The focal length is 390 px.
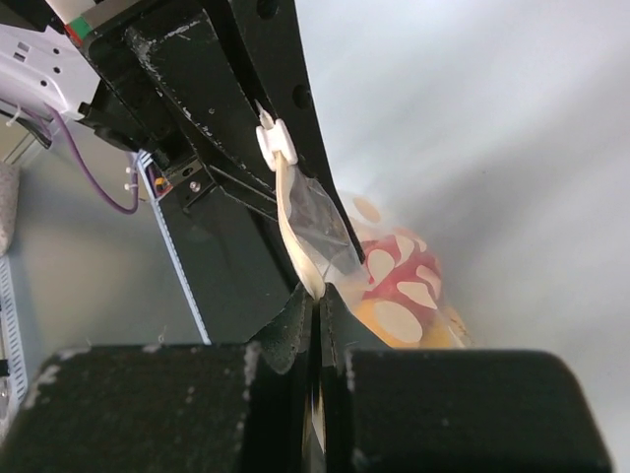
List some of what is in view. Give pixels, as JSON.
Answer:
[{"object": "pale zip strip", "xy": [283, 216]}]

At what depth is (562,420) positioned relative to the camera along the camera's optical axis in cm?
3.6

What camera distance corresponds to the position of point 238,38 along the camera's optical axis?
12.0cm

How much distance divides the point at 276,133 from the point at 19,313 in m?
0.861

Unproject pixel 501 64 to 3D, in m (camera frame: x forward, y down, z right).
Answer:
(0.381, -0.177, 0.188)

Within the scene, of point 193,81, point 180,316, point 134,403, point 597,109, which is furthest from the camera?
point 180,316

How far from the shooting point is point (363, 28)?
1.506 ft

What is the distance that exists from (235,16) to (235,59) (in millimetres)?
15

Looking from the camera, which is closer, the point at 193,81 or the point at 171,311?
the point at 193,81

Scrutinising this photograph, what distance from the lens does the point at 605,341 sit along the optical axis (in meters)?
0.301

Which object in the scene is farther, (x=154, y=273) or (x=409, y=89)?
(x=154, y=273)

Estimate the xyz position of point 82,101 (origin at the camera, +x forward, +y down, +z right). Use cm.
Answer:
(39.8, -14.6, -24.8)

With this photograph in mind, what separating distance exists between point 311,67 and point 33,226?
686mm

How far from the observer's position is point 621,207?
0.314 m

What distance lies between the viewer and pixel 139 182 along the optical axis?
629mm

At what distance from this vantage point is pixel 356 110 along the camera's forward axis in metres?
0.442

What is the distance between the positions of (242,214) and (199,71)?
1.203 ft

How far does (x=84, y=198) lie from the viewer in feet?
2.378
